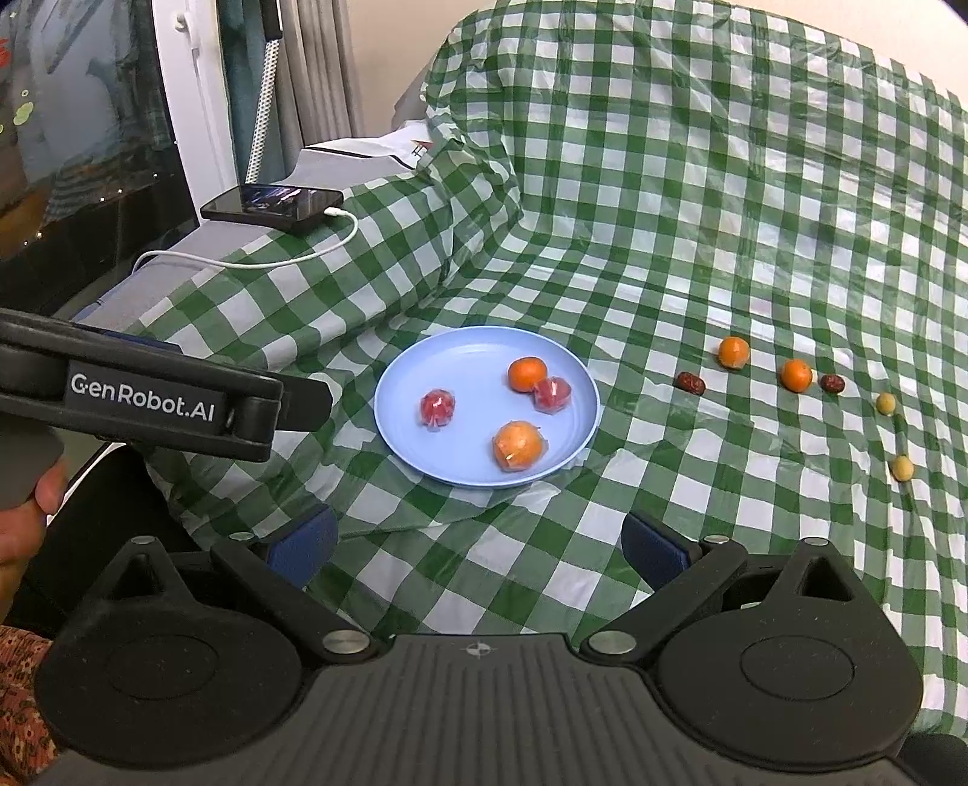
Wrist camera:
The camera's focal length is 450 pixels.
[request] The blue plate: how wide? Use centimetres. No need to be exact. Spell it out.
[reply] Twenty centimetres
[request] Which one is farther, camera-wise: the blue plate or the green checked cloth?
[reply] The green checked cloth
